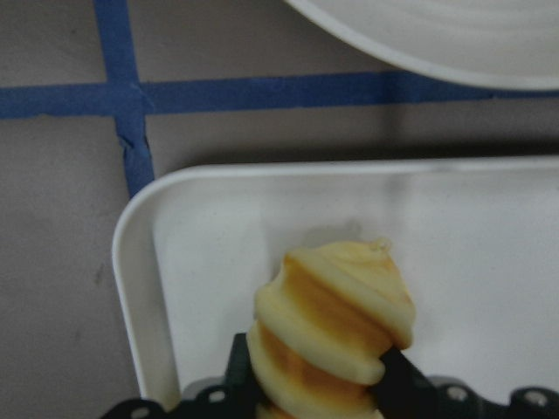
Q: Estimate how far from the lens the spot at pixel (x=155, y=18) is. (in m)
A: 0.119 m
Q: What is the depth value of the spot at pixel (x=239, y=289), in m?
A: 0.150 m
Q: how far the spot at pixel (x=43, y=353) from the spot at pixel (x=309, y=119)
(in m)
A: 0.144 m
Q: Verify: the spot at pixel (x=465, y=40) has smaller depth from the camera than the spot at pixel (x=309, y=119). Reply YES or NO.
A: YES
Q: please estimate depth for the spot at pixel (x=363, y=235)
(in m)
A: 0.140 m
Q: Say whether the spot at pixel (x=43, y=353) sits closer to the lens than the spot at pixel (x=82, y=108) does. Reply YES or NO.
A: NO
